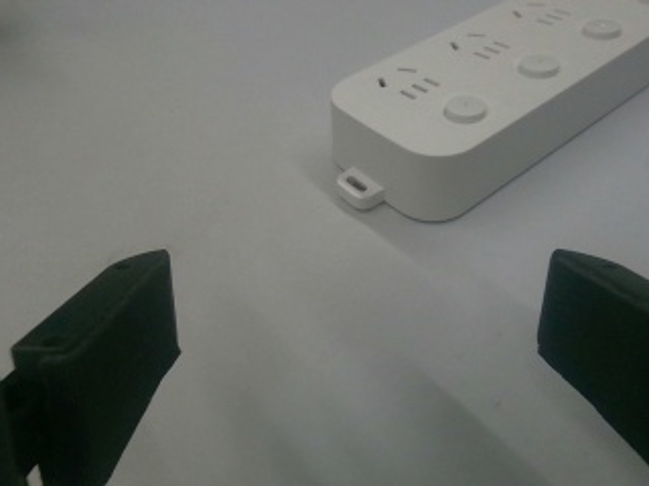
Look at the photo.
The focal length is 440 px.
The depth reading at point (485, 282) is 14.7 cm.
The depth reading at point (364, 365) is 13.1 cm.
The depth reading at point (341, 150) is 18.0 cm.
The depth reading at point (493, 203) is 17.0 cm.
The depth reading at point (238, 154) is 20.5 cm.
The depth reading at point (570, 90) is 16.4 cm.
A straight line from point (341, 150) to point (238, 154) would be 5.4 cm long.
